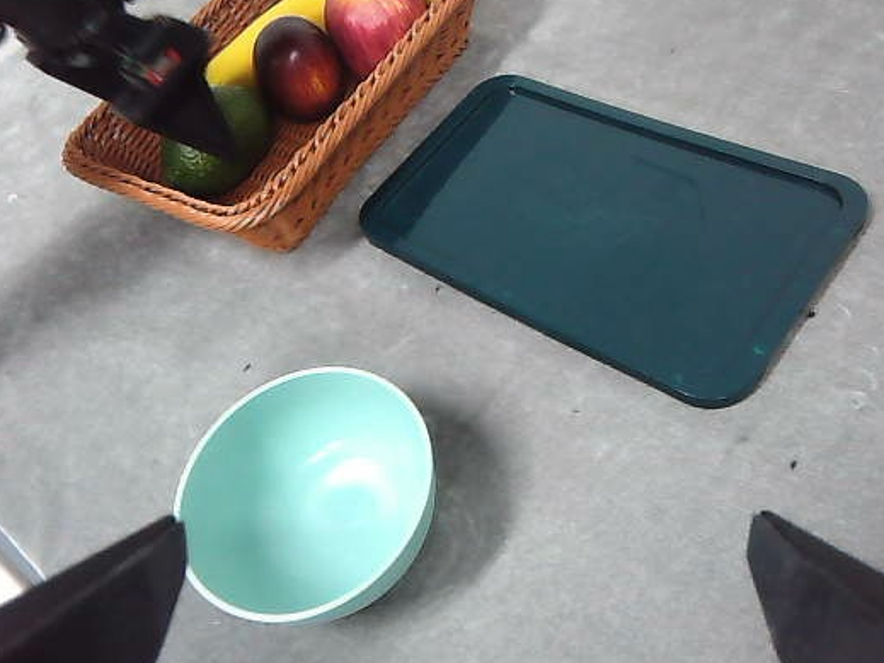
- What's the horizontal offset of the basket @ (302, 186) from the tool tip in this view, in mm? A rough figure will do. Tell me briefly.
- 97 mm to the left.
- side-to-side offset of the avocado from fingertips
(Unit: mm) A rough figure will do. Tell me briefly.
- It comes to 171 mm to the left.
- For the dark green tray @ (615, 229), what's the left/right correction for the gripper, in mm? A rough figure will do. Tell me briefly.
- 86 mm to the right, approximately.
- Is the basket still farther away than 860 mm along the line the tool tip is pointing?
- no
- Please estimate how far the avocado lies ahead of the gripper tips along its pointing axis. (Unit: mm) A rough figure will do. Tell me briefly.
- The avocado: 405 mm.
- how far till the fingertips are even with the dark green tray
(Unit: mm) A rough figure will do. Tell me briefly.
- 339 mm from the fingertips.
